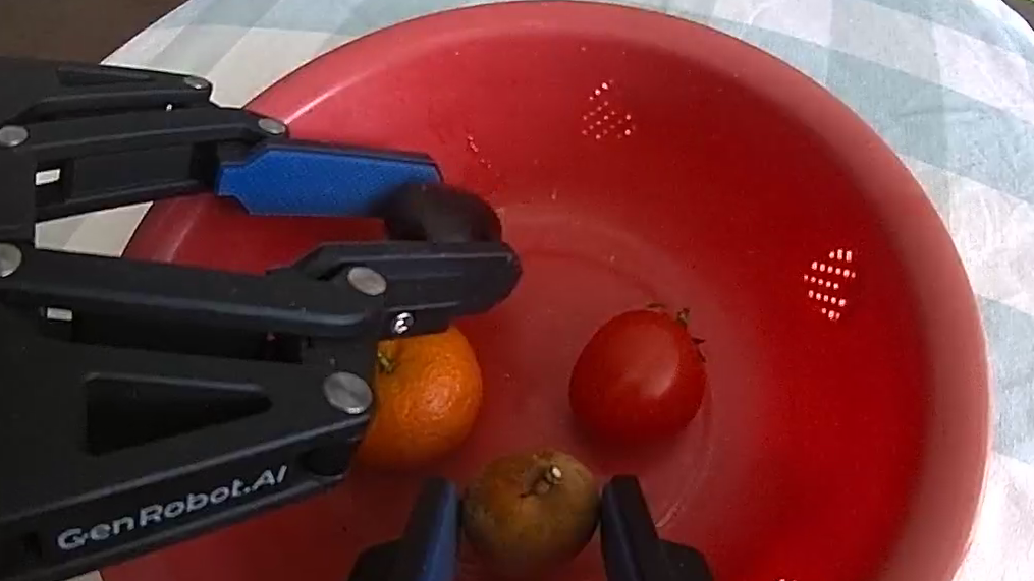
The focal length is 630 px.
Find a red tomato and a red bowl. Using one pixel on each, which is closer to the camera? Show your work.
Red tomato: pixel (640, 376), depth ≈ 13.9 cm
Red bowl: pixel (646, 156), depth ≈ 17.3 cm
Comparison: 13.9 < 17.3
Answer: red tomato
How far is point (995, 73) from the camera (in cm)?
21.2
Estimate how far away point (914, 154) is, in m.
0.19
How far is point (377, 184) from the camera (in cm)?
15.1
